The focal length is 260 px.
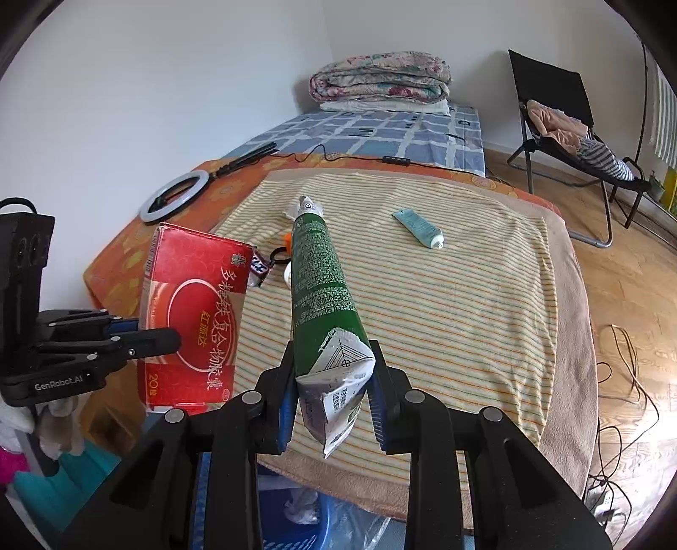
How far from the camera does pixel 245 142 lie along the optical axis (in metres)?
1.026

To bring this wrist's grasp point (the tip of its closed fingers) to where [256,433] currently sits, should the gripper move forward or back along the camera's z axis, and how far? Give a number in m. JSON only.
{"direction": "back", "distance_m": 0.061}

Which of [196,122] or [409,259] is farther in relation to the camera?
[196,122]

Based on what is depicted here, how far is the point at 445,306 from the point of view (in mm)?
286

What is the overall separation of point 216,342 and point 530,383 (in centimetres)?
30.8

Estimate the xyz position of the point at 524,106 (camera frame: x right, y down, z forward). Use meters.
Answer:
(0.981, -0.892, 0.825)

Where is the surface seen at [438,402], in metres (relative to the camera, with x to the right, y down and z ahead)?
(0.033, 0.038, 0.070)

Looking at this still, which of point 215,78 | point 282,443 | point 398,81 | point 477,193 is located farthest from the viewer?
point 398,81

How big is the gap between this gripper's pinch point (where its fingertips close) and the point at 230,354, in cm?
11.4

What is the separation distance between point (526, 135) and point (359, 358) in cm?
144.8

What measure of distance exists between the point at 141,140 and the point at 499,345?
3.427ft

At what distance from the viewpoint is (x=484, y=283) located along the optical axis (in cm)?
29.8

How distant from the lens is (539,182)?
41.22 inches

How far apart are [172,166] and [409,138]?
2.759 feet

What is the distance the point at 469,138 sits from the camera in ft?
2.388

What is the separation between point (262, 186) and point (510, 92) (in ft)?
5.374

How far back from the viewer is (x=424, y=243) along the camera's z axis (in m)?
0.347

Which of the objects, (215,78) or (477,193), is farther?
(215,78)

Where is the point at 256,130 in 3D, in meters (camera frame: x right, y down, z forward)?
(-0.369, -0.724, 1.063)

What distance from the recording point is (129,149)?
0.567m

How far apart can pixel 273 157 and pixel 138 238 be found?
1.524 ft

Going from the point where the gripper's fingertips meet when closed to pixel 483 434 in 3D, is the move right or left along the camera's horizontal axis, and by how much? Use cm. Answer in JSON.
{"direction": "right", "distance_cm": 4.1}

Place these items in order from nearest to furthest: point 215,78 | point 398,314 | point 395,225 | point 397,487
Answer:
point 397,487
point 398,314
point 395,225
point 215,78

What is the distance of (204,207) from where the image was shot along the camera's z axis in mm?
577

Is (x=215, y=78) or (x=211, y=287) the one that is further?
(x=215, y=78)

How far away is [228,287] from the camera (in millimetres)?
196

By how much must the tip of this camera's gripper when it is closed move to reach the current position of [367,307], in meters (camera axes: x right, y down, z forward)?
(0.038, -0.006, 0.171)
